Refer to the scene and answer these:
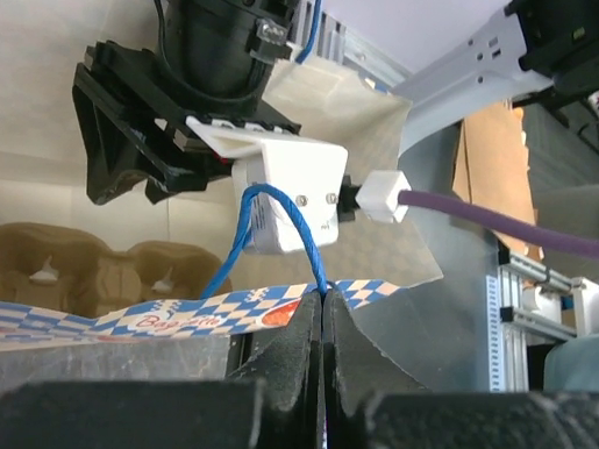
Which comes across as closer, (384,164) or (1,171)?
(384,164)

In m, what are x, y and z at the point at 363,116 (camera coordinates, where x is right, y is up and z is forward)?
(0.049, 0.081, 0.346)

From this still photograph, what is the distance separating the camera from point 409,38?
0.78 m

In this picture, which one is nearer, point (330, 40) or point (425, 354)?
point (425, 354)

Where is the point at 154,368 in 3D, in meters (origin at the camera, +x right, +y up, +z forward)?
(-0.144, -0.143, 0.454)

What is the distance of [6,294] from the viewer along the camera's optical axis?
384mm

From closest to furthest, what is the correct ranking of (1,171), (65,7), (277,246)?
(277,246) < (65,7) < (1,171)

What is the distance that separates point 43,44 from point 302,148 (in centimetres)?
17.6

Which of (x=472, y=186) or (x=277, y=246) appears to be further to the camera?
(x=472, y=186)

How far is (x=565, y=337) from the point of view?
0.90m

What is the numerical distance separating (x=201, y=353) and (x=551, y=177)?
308.9cm

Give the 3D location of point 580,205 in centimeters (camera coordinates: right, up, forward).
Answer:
(99.1, 6.9, 154.0)

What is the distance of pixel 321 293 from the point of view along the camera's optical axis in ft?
0.46

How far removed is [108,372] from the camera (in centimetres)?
43.0

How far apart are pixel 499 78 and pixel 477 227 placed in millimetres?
531

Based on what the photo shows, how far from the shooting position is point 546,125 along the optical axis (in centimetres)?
312.8

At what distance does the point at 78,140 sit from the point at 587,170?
12.772 ft

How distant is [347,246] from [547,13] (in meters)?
0.23

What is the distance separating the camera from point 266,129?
0.23 m

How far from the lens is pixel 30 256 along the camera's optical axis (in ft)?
1.31

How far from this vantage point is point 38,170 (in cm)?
40.4

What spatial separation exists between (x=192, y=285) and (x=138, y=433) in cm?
46.6

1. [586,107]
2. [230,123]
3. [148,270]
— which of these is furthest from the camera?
[586,107]
